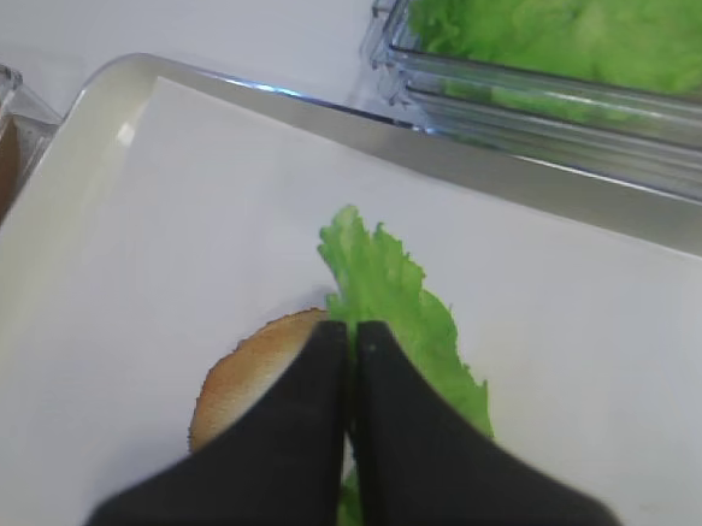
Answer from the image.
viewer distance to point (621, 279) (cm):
21
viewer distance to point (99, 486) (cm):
25
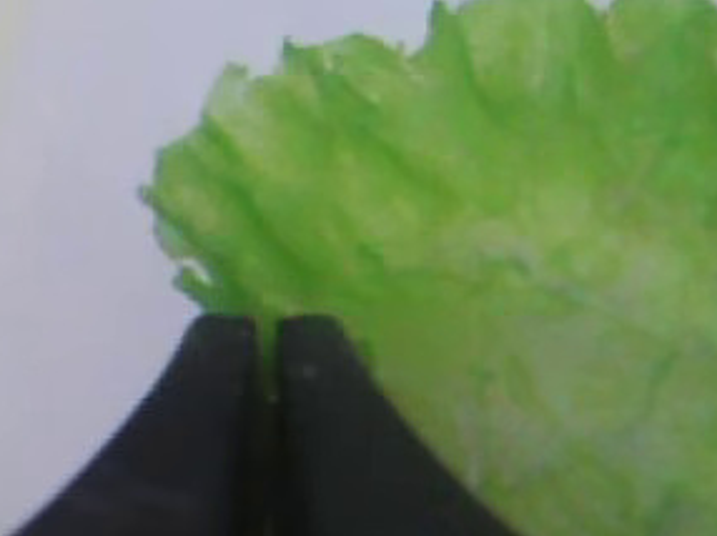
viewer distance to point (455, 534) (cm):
8
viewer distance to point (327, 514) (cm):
8
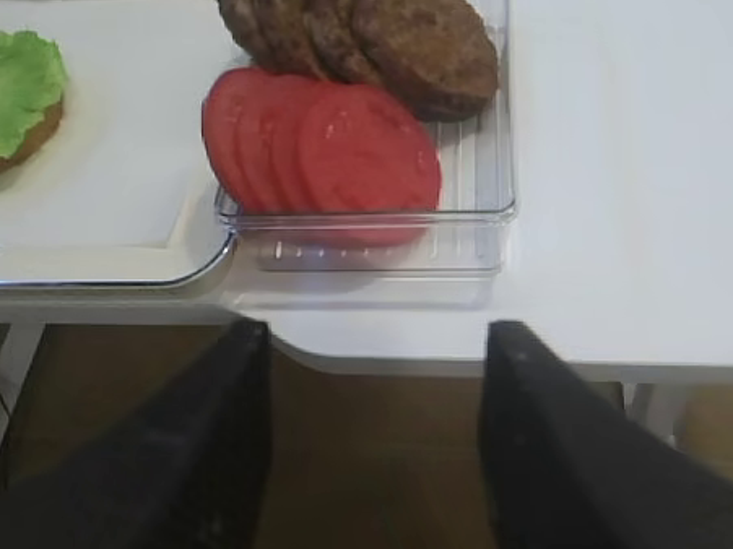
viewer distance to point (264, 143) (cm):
36
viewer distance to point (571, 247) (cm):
37
